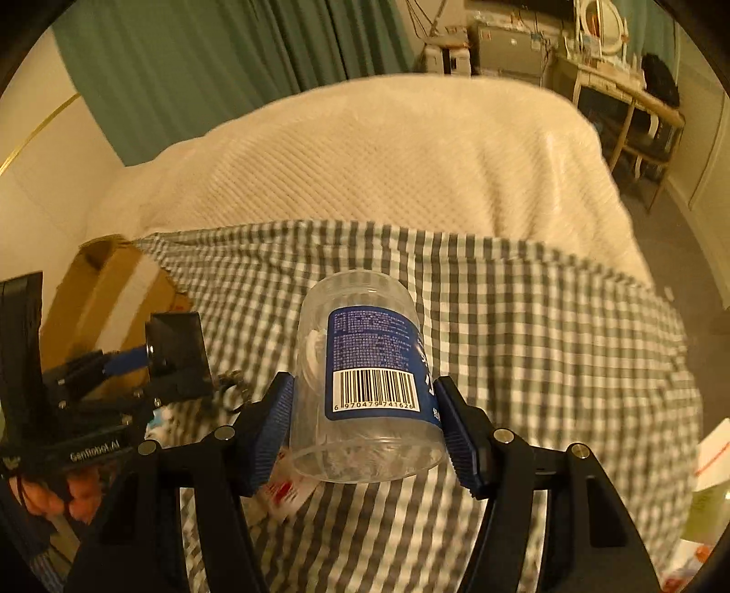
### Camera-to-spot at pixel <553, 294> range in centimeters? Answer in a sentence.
Seen from the camera, the spot at pixel <553, 294> lies at a depth of 21.8 cm.

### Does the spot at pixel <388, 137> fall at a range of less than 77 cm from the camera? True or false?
true

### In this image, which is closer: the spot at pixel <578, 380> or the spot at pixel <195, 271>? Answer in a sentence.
Depth-wise, of the spot at pixel <578, 380> and the spot at pixel <195, 271>, the nearer is the spot at pixel <578, 380>.

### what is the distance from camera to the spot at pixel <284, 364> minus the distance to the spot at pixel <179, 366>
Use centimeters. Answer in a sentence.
The range offset of the spot at pixel <284, 364> beyond the spot at pixel <179, 366> is 9.7 cm.

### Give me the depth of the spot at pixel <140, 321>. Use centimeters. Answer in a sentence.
As far as I can tell, the spot at pixel <140, 321> is 24.7 cm from the camera.

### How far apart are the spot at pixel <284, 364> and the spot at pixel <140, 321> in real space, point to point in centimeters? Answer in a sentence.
The distance separating the spot at pixel <284, 364> and the spot at pixel <140, 321> is roughly 18.4 cm.

